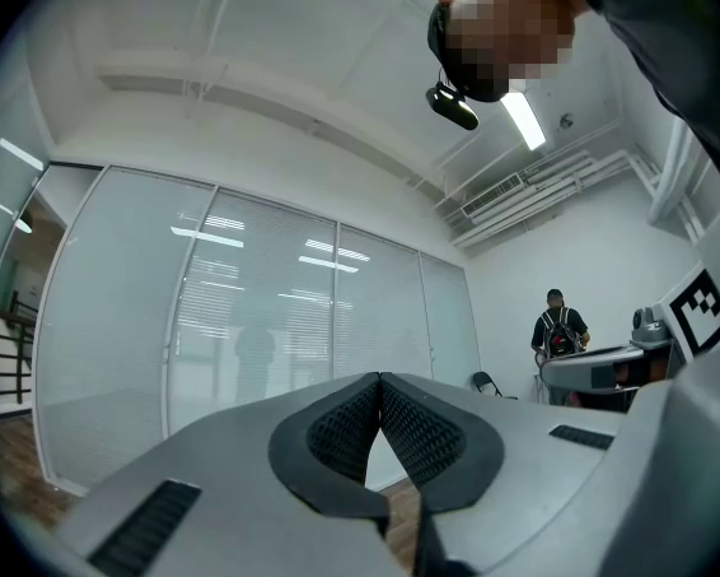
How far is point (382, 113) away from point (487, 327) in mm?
2988

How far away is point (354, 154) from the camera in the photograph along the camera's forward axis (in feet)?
6.971

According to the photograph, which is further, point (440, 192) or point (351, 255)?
point (440, 192)

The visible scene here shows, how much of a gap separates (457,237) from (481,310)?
1.179 m

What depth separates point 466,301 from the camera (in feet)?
8.255

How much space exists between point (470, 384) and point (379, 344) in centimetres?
151.2

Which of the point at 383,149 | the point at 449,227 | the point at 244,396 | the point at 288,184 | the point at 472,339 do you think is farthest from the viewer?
the point at 449,227

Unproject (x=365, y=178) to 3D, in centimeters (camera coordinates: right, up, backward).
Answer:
(5.2, 131.0, -210.0)

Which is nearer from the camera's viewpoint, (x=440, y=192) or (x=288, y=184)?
(x=288, y=184)

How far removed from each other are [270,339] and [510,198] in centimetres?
298.4

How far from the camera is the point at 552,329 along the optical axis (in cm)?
121.6

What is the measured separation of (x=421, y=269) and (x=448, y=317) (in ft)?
2.245

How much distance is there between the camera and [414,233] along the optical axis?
89.30 inches

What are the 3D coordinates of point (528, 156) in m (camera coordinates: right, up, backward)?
(2.172, 1.739, -1.640)

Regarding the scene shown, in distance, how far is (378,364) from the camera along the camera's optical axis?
1.502 m

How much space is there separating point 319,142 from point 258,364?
229.7cm

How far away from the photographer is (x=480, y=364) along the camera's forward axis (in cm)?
229.5

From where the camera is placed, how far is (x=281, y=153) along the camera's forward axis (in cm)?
156.7

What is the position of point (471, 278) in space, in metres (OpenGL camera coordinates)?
(1.730, 0.152, -2.699)

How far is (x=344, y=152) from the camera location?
2041 mm

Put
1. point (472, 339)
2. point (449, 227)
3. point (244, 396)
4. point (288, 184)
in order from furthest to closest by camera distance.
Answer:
1. point (449, 227)
2. point (472, 339)
3. point (288, 184)
4. point (244, 396)

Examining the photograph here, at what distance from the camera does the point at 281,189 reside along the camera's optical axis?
148.1 cm

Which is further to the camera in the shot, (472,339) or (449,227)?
(449,227)
